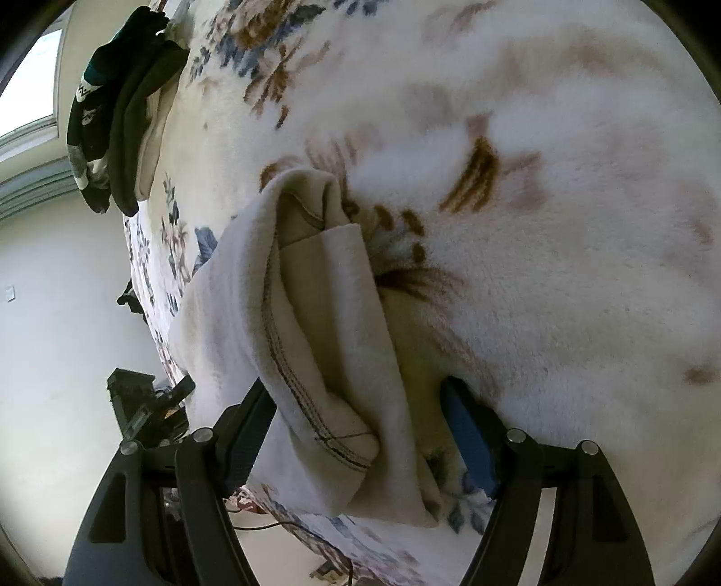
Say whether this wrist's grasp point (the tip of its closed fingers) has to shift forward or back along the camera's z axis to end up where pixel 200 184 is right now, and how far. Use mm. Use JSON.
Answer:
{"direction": "forward", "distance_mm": 78}

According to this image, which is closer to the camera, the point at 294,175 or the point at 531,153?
the point at 531,153

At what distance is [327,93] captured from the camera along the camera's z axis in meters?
0.102

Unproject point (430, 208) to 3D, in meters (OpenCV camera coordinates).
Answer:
(0.025, -0.032, 0.089)

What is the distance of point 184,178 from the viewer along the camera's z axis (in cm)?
23.4

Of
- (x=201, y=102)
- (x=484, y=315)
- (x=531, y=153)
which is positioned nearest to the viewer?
(x=531, y=153)

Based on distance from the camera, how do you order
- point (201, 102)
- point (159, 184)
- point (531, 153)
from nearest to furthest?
point (531, 153), point (201, 102), point (159, 184)

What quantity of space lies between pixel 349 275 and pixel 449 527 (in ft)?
0.509

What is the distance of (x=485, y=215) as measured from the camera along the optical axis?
77 millimetres

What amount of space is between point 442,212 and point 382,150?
0.034 meters

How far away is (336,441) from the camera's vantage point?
0.102m

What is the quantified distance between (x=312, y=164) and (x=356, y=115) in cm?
3.3

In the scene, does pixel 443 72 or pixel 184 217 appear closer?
pixel 443 72

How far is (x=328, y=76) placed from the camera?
0.322 ft

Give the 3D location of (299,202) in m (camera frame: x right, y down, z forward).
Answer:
(-0.023, -0.040, 0.103)

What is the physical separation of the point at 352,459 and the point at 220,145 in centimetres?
22.8

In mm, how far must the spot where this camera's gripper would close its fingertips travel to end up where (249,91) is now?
197

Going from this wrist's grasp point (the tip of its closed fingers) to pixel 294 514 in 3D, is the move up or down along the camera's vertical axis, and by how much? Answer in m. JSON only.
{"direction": "down", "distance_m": 0.255}

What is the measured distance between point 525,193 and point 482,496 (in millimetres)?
130

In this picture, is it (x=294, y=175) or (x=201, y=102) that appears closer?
(x=294, y=175)

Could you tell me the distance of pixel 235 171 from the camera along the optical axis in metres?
0.165

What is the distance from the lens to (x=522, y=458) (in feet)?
0.200

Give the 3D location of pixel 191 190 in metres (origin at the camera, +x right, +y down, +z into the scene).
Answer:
(-0.165, -0.112, 0.224)

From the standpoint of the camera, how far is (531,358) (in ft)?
0.253

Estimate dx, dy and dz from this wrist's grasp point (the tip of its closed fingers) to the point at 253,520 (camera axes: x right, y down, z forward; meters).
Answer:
(-1.007, 2.033, 1.783)

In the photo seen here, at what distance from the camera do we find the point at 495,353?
3.39 inches

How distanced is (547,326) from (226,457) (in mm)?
105
